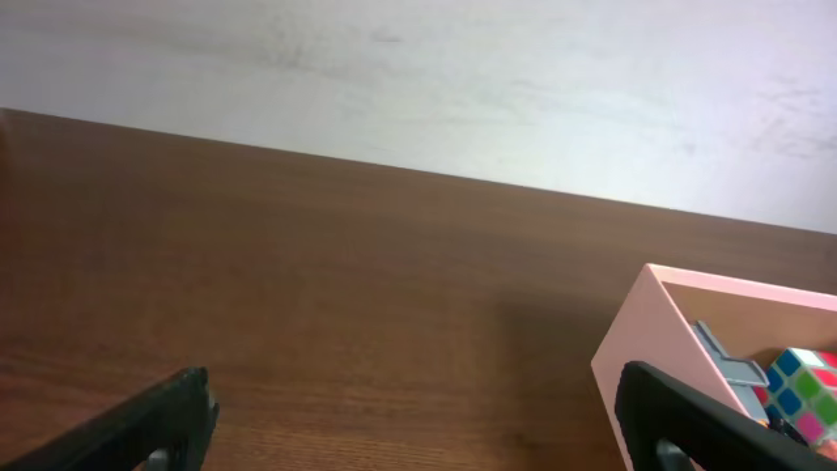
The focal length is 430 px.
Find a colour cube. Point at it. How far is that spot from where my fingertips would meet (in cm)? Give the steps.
Where the fingertips would meet: at (415, 386), depth ≈ 9.5 cm
Colour cube: at (798, 398), depth ≈ 29.4 cm
Ahead = object depth - fingertip depth = 29.4 - 9.5 = 19.9 cm
Right of the fingertips ≈ 26.6 cm
Down from the fingertips ≈ 8.0 cm
Total distance = √(ahead² + right² + down²) = √(19.9² + 26.6² + 8.0²) = 34.2 cm
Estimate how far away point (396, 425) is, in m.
0.270
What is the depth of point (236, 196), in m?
0.480
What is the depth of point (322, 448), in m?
0.249
